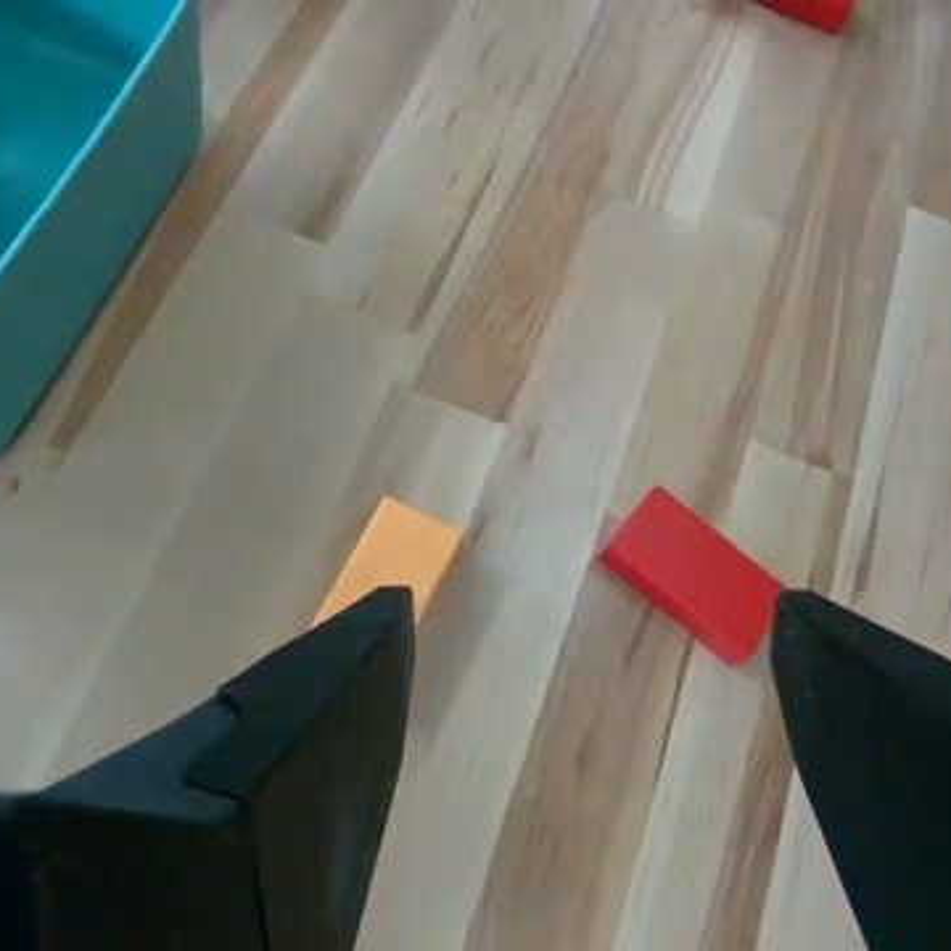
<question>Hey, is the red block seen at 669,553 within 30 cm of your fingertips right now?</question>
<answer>yep</answer>
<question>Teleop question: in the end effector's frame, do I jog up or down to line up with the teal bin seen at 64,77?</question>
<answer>up</answer>
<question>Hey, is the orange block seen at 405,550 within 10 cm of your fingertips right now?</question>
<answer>nope</answer>
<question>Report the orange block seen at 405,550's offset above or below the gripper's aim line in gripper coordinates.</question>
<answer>5.9 cm down</answer>
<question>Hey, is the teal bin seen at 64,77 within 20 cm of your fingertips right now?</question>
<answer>nope</answer>
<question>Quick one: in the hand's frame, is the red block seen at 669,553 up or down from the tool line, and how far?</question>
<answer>6.5 cm down</answer>
